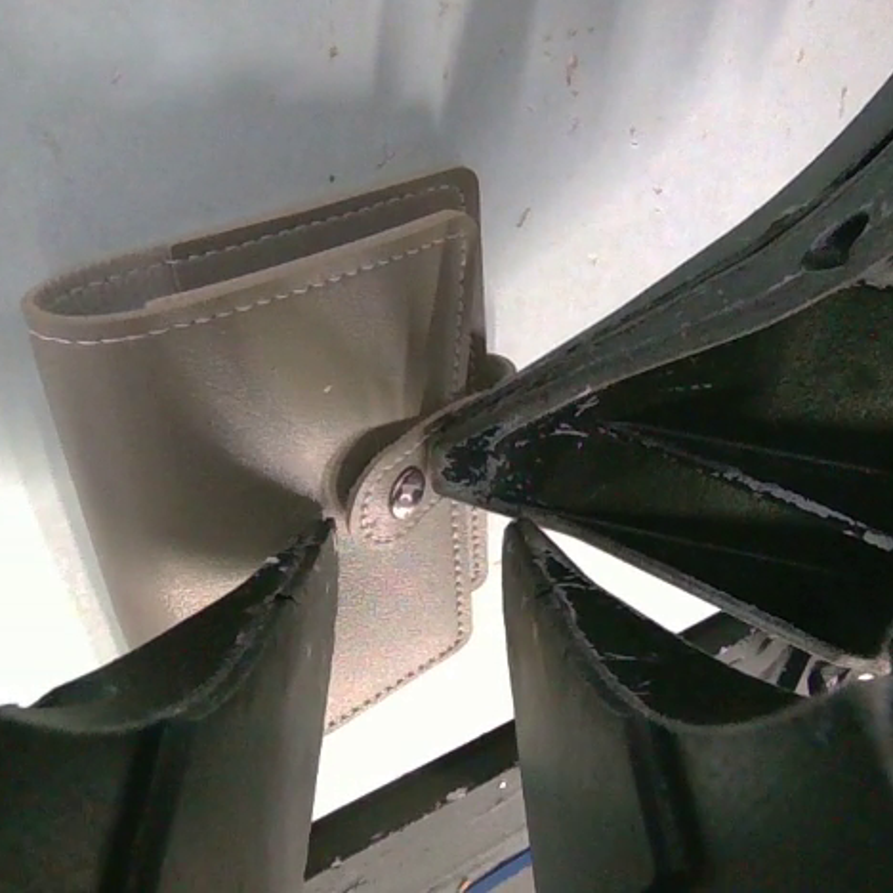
Left or right: which way must the jaws travel to line up with the wallet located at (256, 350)? left
What advance is still needed to bring the fingertips level with the wallet? roughly 1.2cm
